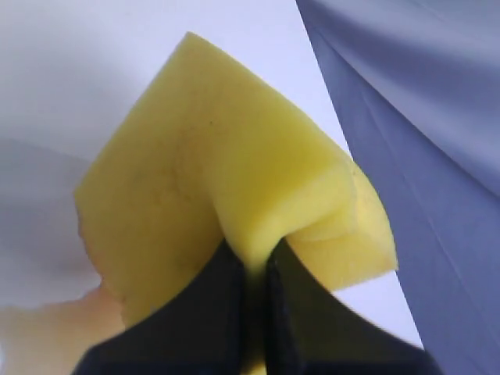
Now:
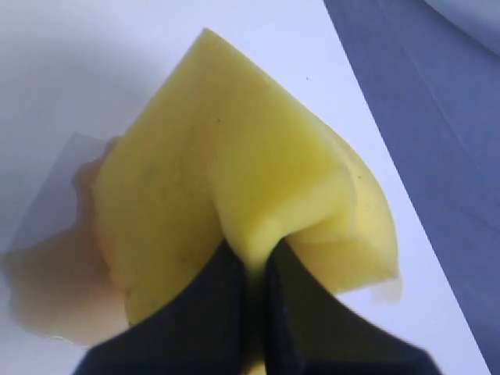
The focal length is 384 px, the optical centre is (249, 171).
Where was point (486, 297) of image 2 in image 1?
out of view
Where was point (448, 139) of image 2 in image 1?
[445, 269]
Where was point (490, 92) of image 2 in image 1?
[485, 228]
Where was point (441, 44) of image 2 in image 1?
[438, 177]
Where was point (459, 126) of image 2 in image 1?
[456, 258]
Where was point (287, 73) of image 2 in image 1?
hidden
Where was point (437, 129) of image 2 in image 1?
[434, 257]
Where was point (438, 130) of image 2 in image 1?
[435, 258]
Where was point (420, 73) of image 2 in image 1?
[418, 200]
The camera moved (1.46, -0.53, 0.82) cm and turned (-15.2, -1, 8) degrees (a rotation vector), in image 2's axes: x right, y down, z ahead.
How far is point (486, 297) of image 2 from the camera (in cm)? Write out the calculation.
In image 1: out of view, so can't triangulate
Depth by eye ≈ 83.4 cm
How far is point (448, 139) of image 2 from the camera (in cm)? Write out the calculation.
In image 1: (445, 269)
Lens distortion: small
Without the rotation = (445, 269) rotated by (15.2, 1, -8) degrees = (454, 138)
Shift in x = 454 − 448 = 6 px, too small to triangulate
Depth by eye ≈ 79.8 cm
